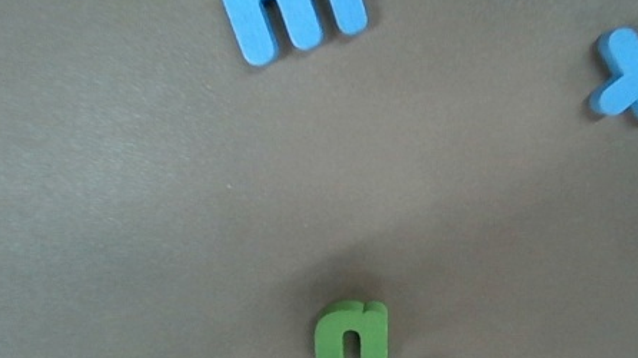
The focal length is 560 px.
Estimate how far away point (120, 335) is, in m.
0.182
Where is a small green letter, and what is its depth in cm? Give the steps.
Pixel: (365, 320)
Edges: (315, 339), (386, 339)
Apparent size = 386 - 315 = 71 px
Physical size ≈ 2.3 cm
Distance = focal length × physical size / apparent size = 560 × 2.3 / 71 = 18.1 cm
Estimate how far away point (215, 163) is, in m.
0.169
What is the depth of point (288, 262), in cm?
17.7
